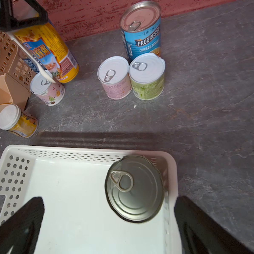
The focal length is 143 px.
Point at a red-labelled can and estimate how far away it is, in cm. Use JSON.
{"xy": [135, 189], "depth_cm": 17.8}
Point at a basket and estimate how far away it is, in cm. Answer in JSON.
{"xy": [13, 176], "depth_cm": 31.8}
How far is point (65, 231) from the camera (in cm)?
28.5
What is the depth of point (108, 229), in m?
0.262
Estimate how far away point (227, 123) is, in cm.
26.9
